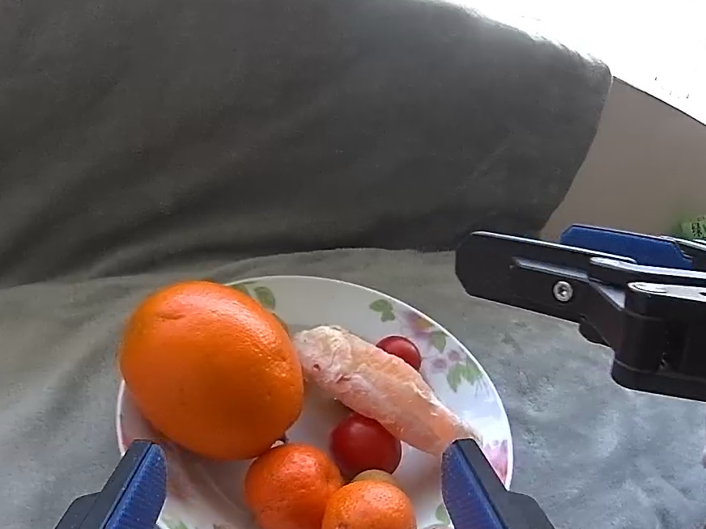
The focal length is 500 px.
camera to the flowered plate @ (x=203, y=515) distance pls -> about 17.7 cm
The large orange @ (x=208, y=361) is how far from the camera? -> about 17.1 cm
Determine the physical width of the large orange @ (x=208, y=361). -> about 7.3 cm
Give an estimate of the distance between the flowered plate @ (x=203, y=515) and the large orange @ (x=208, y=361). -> about 6.1 cm
